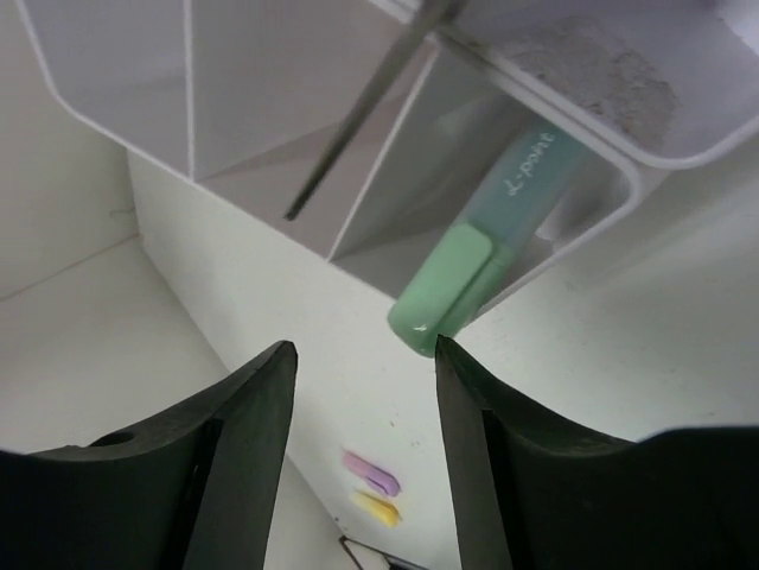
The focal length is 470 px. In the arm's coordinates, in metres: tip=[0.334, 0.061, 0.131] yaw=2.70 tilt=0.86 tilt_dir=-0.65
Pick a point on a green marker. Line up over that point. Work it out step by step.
Green marker: pixel (473, 271)
Spot straight below the gripper: (397, 327)
Gap right in the image ≈ 0.013 m
Gap up in the image ≈ 0.021 m
Image right, in the arm's axes = (cos(yaw), sin(yaw)) = (cos(2.70), sin(2.70)) = (-0.904, 0.427)
Image up, in the arm's axes = (-sin(yaw), cos(yaw)) = (-0.427, -0.904)
Move = gap right × image right + gap up × image up = 0.013 × (-0.904, 0.427) + 0.021 × (-0.427, -0.904) = (-0.021, -0.013) m
New position = tip + move = (0.334, 0.061) + (-0.021, -0.013) = (0.313, 0.048) m
Distance to move = √((-0.021)² + (-0.013)²) = 0.025 m
Lined up already (within 0.02 m)? 0.025 ≥ 0.02, so no
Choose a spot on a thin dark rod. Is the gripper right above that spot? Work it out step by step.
Thin dark rod: pixel (357, 119)
Spot straight below the gripper: (397, 327)
Gap right in the image ≈ 0.017 m (measured parallel to the ground, though from here the point appears left of the landing spot)
Gap up in the image ≈ 0.082 m
Image right, in the arm's axes = (cos(yaw), sin(yaw)) = (cos(2.70), sin(2.70)) = (-0.904, 0.427)
Image up, in the arm's axes = (-sin(yaw), cos(yaw)) = (-0.427, -0.904)
Move = gap right × image right + gap up × image up = 0.017 × (-0.904, 0.427) + 0.082 × (-0.427, -0.904) = (-0.050, -0.067) m
New position = tip + move = (0.334, 0.061) + (-0.050, -0.067) = (0.284, -0.006) m
Distance to move = √((-0.050)² + (-0.067)²) = 0.084 m
Lined up (within 0.02 m)? 0.084 ≥ 0.02, so no
